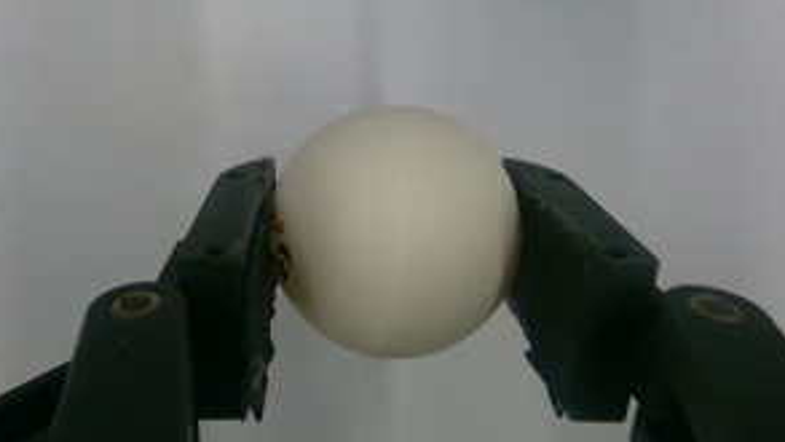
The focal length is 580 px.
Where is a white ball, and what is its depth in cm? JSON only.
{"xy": [395, 194], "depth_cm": 7.1}
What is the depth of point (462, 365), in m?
0.16
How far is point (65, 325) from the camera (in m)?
0.17
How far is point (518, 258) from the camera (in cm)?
8.1
